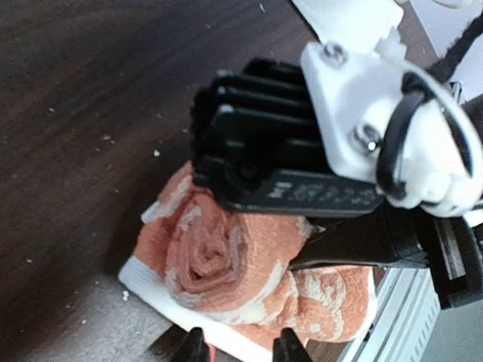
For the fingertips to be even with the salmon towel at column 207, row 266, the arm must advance 36 mm.
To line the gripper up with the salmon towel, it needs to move 13 mm to the left.
